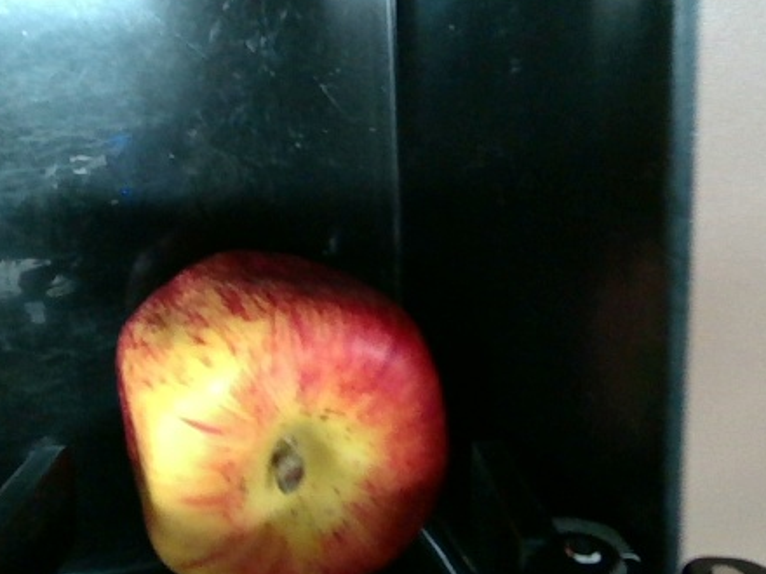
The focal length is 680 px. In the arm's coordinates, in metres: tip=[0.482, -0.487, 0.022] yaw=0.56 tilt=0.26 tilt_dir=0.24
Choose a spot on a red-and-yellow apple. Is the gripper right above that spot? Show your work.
Red-and-yellow apple: at (279, 425)
Going straight down, the gripper lands at: (276, 458)
Offset right in the image ≈ -0.004 m
Offset up in the image ≈ 0.025 m
Image right, in the arm's axes = (cos(yaw), sin(yaw)) = (cos(0.56), sin(0.56)) = (0.847, 0.531)
Image up, in the arm's axes = (-sin(yaw), cos(yaw)) = (-0.531, 0.847)
Move = offset right × image right + offset up × image up = -0.004 × (0.847, 0.531) + 0.025 × (-0.531, 0.847) = (-0.017, 0.019) m
Target = tip + move = (0.482, -0.487) + (-0.017, 0.019) = (0.465, -0.468) m
Distance to move = √((-0.017)² + 0.019²) = 0.025 m
Lined up (within 0.02 m)? 0.025 ≥ 0.02, so no
